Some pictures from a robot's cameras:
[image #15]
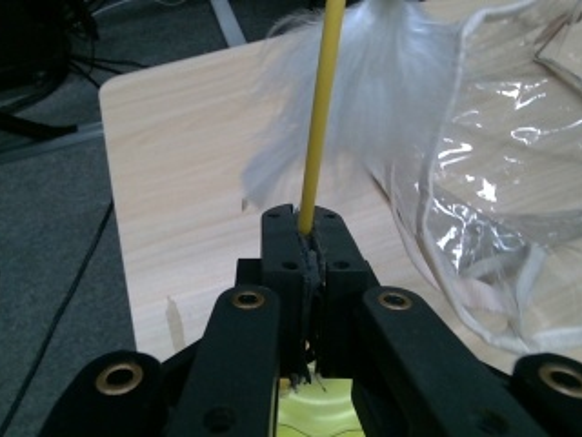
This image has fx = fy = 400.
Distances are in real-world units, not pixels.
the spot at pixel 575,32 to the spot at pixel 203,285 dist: 0.503 m.
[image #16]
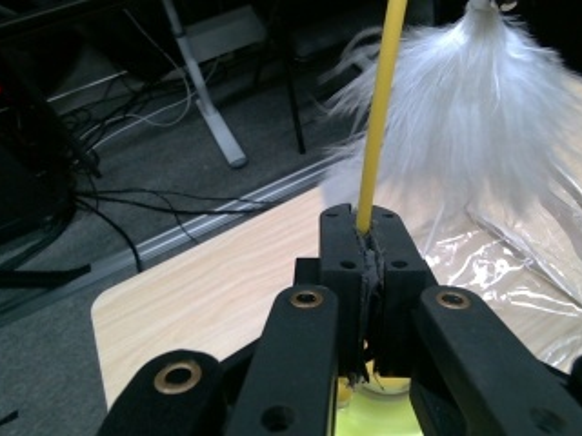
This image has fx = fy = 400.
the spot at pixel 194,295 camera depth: 0.484 m.
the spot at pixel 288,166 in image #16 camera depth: 1.511 m.
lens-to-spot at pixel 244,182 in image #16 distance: 1.497 m.
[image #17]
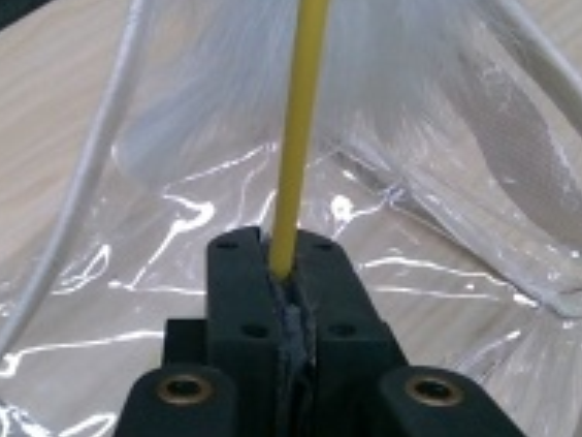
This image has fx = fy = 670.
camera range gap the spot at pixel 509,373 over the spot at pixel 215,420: 0.254 m.
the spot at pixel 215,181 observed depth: 0.359 m.
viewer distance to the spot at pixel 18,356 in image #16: 1.210 m.
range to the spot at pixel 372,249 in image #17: 0.348 m.
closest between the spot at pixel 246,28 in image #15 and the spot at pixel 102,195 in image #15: The spot at pixel 102,195 in image #15.
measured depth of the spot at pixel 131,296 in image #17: 0.324 m.
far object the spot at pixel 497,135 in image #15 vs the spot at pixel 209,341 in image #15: The spot at pixel 497,135 in image #15.
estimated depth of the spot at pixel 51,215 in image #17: 0.346 m.
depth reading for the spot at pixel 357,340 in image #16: 0.085 m.
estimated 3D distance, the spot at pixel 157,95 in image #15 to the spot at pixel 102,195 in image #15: 0.803 m.
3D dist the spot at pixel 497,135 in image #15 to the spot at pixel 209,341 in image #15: 0.402 m.
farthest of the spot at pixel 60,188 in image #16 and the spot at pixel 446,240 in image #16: The spot at pixel 60,188 in image #16.
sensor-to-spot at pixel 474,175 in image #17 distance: 0.375 m.
